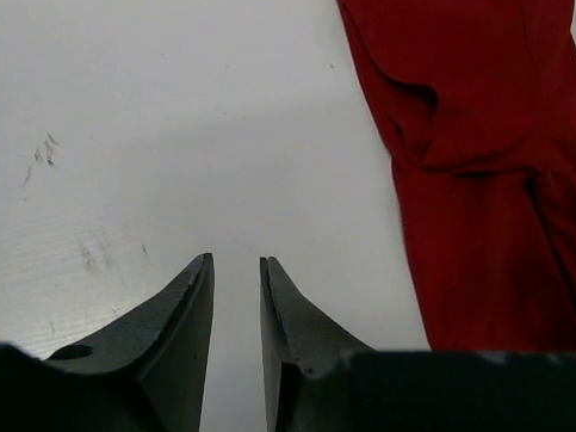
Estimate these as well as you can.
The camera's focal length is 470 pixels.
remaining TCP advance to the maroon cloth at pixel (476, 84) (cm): 26.6
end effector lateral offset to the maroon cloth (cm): right by 19.8
